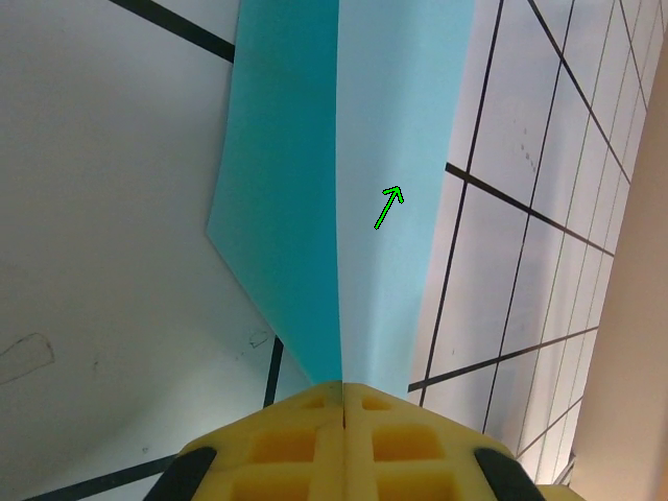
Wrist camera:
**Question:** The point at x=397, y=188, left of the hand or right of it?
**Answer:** Right.

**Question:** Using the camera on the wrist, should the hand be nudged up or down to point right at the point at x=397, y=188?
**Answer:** Up.

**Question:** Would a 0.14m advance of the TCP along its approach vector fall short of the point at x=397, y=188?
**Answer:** Nope.

